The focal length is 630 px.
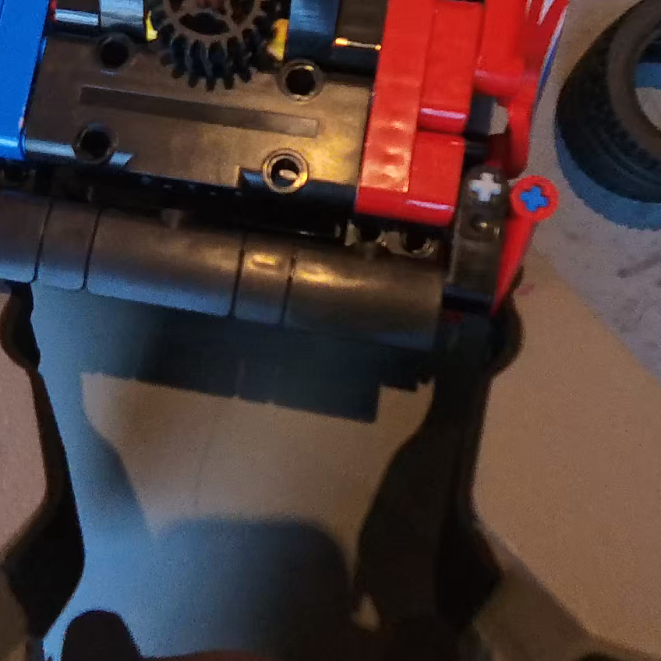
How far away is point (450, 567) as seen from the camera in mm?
79

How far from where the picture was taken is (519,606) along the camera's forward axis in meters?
0.069

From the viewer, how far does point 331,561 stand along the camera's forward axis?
0.146m

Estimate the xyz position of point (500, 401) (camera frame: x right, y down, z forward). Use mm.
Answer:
(23, 9, 90)

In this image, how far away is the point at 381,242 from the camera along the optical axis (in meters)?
0.107

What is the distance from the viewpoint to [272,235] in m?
0.104

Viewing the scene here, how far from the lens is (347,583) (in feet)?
0.479

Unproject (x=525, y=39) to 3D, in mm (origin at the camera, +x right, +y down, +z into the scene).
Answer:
(32, -49, 105)

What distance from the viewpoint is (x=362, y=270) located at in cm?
10.3

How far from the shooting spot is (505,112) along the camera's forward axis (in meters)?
0.109

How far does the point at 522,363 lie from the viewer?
0.097 metres
